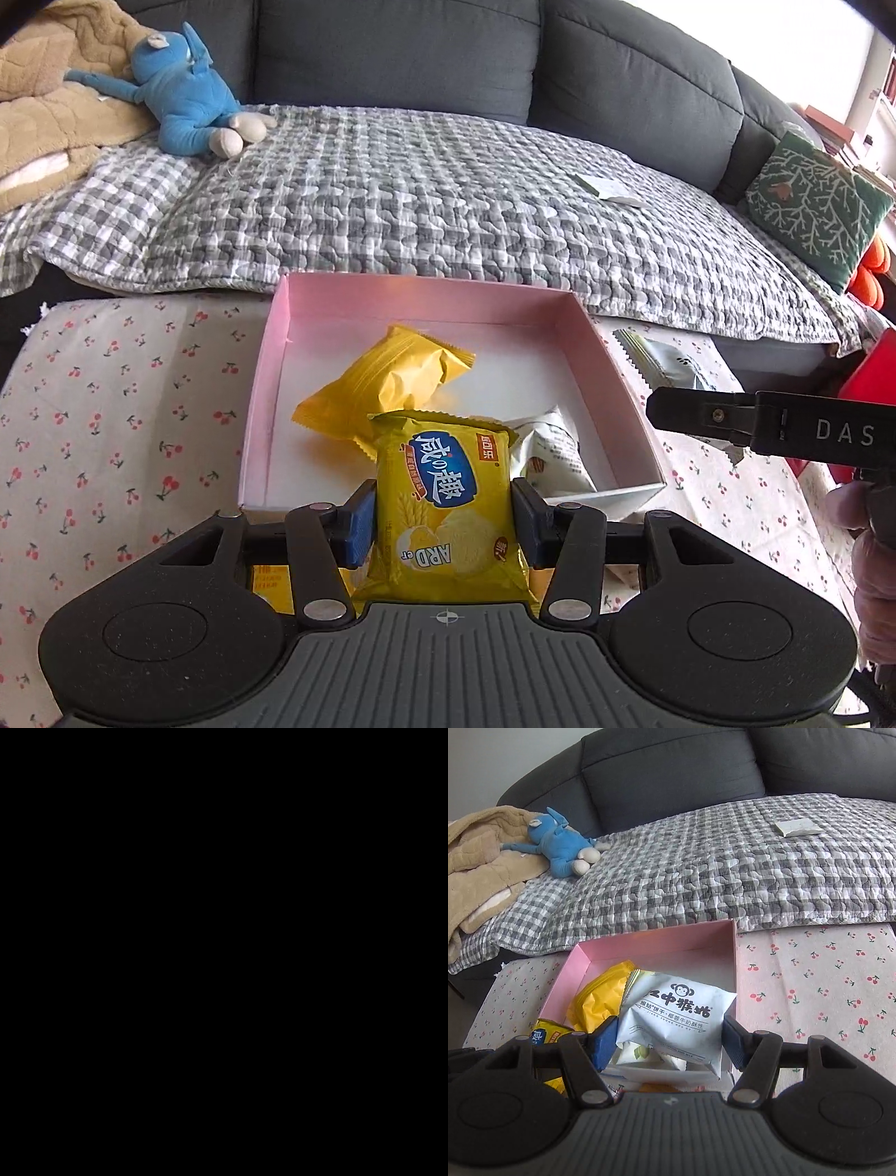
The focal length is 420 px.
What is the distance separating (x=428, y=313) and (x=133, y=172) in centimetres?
43.4

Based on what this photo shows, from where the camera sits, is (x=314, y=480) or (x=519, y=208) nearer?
(x=314, y=480)

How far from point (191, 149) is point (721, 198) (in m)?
1.188

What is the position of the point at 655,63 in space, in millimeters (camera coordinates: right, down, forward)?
(470, -733, 647)

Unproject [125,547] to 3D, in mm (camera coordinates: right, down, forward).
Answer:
(-199, 98, 186)

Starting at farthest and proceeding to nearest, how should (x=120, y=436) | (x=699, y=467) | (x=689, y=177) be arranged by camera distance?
(x=689, y=177), (x=699, y=467), (x=120, y=436)

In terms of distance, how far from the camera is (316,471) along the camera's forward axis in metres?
0.250

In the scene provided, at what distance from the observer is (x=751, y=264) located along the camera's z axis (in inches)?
20.87

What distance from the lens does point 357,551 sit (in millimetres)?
99

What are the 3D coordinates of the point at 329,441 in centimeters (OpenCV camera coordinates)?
(-7.8, 3.5, 26.7)

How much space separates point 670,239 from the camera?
1.486 feet

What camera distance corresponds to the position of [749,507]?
297mm

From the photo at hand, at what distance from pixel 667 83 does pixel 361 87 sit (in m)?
0.681

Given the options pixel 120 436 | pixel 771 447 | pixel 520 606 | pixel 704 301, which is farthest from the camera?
pixel 704 301

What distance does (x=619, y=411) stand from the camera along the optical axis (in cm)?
29.0

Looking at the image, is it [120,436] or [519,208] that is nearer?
[120,436]

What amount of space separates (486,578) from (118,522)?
235 mm

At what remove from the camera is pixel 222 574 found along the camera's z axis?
2.57 inches

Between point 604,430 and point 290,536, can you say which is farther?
point 604,430

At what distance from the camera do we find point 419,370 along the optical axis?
0.878 ft

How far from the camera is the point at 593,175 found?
0.570 meters

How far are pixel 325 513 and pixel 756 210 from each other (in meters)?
1.192

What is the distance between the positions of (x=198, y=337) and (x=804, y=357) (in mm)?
918
